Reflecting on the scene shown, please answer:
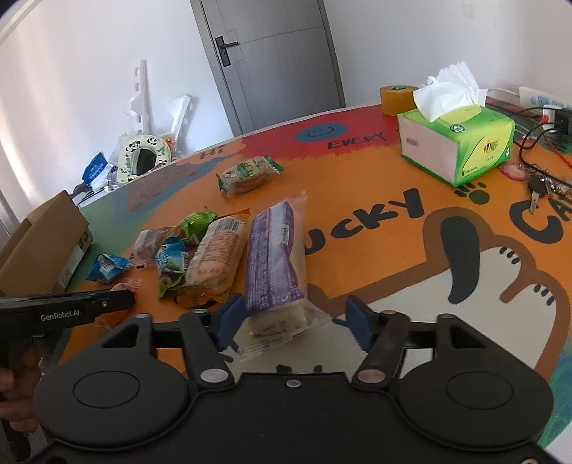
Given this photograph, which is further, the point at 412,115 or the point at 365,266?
the point at 412,115

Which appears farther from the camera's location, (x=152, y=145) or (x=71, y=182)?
(x=71, y=182)

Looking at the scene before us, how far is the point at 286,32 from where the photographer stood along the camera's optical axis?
148.3 cm

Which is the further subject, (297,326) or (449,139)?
(449,139)

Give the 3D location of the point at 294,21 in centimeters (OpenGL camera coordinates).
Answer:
(0.9, 150.5, -143.5)

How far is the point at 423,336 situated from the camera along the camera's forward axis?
8.1 cm

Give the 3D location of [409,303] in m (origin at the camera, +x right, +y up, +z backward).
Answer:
(0.079, -0.047, -0.168)

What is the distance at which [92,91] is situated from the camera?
4.504 feet

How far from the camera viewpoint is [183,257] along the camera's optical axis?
22.7cm

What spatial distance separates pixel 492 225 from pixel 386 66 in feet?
4.047

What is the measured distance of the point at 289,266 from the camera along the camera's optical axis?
5.77 inches

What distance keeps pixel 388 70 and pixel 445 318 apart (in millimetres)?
1375

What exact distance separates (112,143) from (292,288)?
2.231 meters

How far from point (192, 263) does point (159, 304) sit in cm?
5.8

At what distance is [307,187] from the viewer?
314 mm

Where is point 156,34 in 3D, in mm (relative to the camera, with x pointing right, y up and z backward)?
(-956, 1398, -1281)

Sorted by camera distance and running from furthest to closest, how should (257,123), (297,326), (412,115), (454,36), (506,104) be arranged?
(257,123) > (454,36) > (506,104) > (412,115) > (297,326)

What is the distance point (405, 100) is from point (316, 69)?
1.589 meters

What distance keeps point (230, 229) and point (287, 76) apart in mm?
1848

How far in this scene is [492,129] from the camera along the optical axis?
0.717 feet

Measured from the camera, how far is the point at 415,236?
0.700 ft

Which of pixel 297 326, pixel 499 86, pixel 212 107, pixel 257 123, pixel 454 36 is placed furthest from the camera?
pixel 257 123

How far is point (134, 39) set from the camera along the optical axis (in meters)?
1.249
